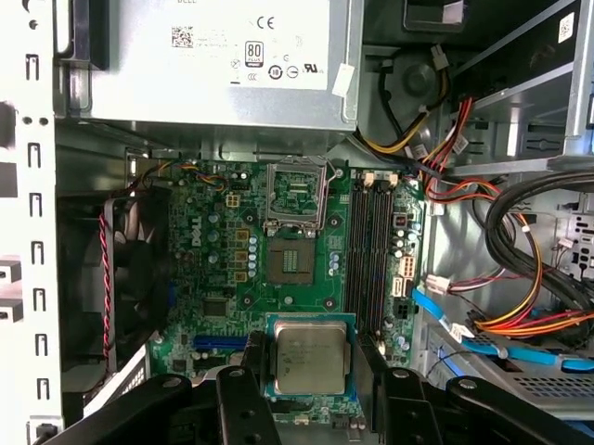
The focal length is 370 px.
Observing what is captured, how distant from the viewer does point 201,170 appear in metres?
0.320

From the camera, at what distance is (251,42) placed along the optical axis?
175 millimetres

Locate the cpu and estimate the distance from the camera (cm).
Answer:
[310, 356], 15.5 cm

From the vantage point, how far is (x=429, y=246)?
0.345 meters

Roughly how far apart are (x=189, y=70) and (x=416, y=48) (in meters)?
0.227

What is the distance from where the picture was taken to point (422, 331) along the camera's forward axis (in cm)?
34.9

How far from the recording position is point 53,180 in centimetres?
16.4

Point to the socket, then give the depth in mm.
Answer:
[290, 261], 331 mm

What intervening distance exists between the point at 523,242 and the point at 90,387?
0.364m

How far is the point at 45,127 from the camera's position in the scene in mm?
161

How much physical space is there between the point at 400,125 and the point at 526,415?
282mm

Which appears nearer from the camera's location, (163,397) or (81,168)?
(163,397)

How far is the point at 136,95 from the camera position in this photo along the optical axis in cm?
17.5

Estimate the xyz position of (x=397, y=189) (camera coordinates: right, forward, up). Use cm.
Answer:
(9.1, 32.7, 3.6)

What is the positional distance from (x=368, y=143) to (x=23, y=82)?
230 mm

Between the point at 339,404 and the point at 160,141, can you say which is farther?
the point at 339,404

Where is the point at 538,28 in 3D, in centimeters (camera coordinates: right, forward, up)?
(14.4, 21.4, 11.9)

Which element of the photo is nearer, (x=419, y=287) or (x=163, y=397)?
(x=163, y=397)

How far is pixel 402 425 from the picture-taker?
8.3cm
